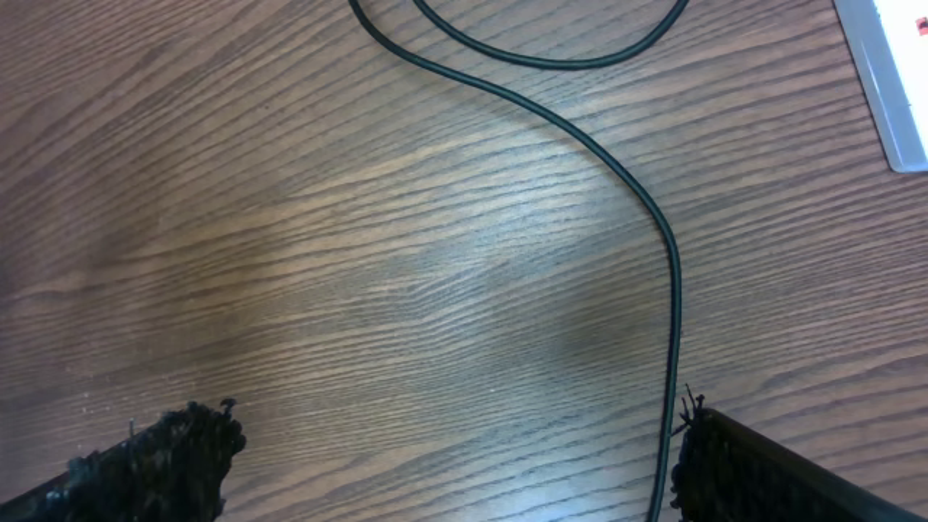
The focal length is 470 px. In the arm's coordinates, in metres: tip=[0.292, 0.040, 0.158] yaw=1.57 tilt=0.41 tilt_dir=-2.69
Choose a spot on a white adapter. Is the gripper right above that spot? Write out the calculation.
White adapter: pixel (885, 23)
Spot straight below the gripper: (517, 304)
Error right in the image ≈ 0.154 m
Error up in the image ≈ 0.127 m
Image right, in the arm's axes = (cos(yaw), sin(yaw)) = (cos(1.57), sin(1.57)) = (0.001, 1.000)
Image up, in the arm's axes = (-sin(yaw), cos(yaw)) = (-1.000, 0.001)
Move = error right × image right + error up × image up = 0.154 × (0.001, 1.000) + 0.127 × (-1.000, 0.001) = (-0.127, 0.154) m
Goal = tip + move = (0.292, 0.040) + (-0.127, 0.154) = (0.165, 0.194) m
Length of the move = √((-0.127)² + 0.154²) = 0.200 m
Lined up (within 0.02 m)? 0.200 ≥ 0.02, so no
